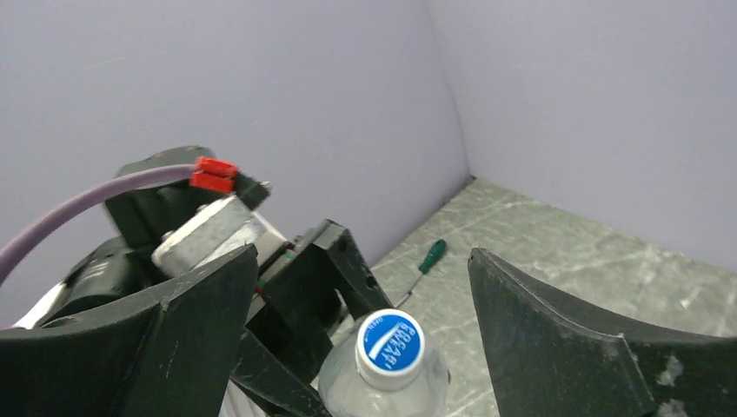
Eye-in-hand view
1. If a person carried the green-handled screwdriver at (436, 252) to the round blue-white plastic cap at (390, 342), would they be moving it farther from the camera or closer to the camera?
Closer
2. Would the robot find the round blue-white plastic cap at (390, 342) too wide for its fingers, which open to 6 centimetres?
No
